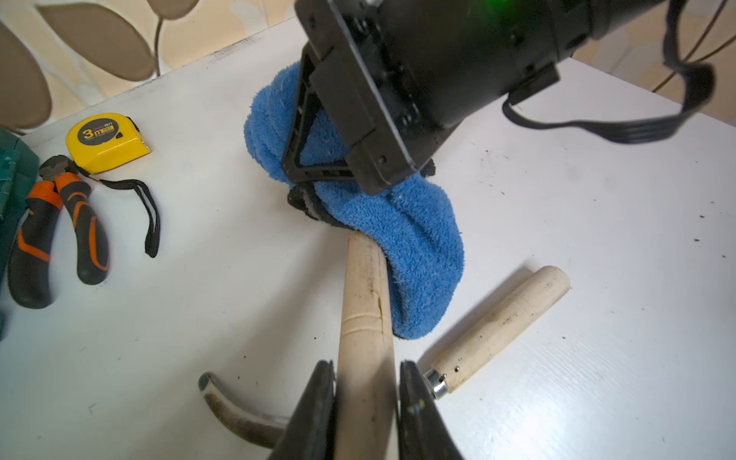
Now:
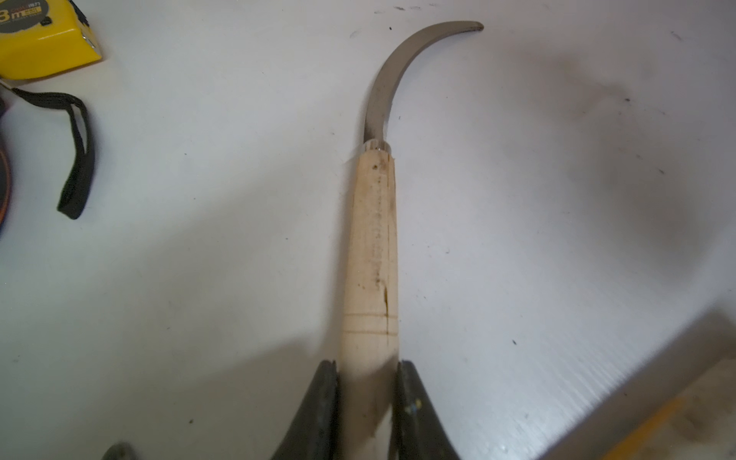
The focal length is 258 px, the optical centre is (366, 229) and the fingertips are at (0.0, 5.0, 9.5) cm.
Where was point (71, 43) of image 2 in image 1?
[134, 147]
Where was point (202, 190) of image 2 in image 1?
[232, 231]
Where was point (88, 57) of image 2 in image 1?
[142, 153]
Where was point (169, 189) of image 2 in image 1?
[210, 233]
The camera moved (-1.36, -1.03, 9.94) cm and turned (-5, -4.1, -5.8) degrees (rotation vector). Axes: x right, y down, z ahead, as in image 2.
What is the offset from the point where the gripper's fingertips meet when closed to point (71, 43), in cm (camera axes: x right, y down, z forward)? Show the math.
Match in image 1: (134, 147)
Lens distortion: small
With the camera's turn undone = (134, 147) rotated by (5, 4.1, 5.8) degrees = (168, 105)
Disparity in x = 168 - 71 = 97 px
Pixels from centre = 168 - 366 = -198 px
Depth = (focal length * move right - pixels from centre * move ahead) / disparity = (258 * (-1.36) - (-198) * 9.94) / 97 = (-350.88 - (-1968.12)) / 97 = 1617.24 / 97 = 16.7 cm
Right of the camera ≈ -19.2 cm
Down from the camera ≈ -11.3 cm
From the fingertips = (right, down, depth) - fingertips = (-19.2, -11.3, 16.7) - (0.0, 5.0, 9.5) = (-19.2, -16.3, 7.2) cm
Between the fingers? no
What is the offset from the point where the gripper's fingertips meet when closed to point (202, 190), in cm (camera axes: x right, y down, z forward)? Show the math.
Match in image 1: (232, 231)
Lens distortion: small
With the camera's turn undone = (232, 231) rotated by (5, 4.1, 5.8) degrees = (256, 197)
Disparity in x = 256 - 202 = 54 px
Pixels from centre = 256 - 366 = -110 px
Depth = (focal length * move right - pixels from centre * move ahead) / disparity = (258 * (-1.36) - (-110) * 9.94) / 54 = (-350.88 - (-1093.4)) / 54 = 742.52 / 54 = 13.8 cm
Right of the camera ≈ -8.9 cm
Down from the camera ≈ -1.9 cm
From the fingertips = (right, down, depth) - fingertips = (-8.9, -1.9, 13.8) - (0.0, 5.0, 9.5) = (-8.9, -6.9, 4.3) cm
Between the fingers? no
